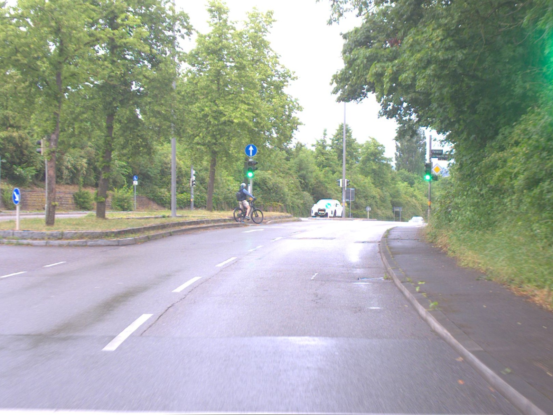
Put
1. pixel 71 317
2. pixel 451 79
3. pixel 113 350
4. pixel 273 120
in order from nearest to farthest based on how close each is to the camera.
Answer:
1. pixel 113 350
2. pixel 71 317
3. pixel 451 79
4. pixel 273 120

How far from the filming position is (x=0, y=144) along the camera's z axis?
232 feet

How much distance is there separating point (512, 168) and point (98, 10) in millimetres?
14303

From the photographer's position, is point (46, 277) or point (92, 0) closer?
point (46, 277)

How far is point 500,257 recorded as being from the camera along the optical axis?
1847cm

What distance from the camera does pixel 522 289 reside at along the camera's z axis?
16.2m

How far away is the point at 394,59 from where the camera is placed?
2639 cm

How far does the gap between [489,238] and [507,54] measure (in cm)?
617

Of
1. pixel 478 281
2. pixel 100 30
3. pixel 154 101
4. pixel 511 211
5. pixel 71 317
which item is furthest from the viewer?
pixel 154 101

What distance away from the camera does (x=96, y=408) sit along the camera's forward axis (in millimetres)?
8155

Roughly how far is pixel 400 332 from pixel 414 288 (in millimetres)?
4384

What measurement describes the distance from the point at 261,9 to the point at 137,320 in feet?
180

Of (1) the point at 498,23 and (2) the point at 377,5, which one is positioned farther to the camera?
(2) the point at 377,5

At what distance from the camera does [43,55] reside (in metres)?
33.1

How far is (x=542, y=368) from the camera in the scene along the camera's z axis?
948 centimetres

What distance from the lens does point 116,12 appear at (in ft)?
123

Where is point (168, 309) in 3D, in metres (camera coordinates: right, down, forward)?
(-1.34, 1.26, 14.77)

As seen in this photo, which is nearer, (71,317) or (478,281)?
(71,317)

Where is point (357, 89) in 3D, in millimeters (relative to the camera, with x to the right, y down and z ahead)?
(2157, -3123, 31504)

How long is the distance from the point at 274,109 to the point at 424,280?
137 ft

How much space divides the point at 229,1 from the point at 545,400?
5161cm

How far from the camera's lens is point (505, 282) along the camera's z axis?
57.1 feet

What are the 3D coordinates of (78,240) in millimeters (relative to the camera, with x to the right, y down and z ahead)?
(-4891, 809, 29240)
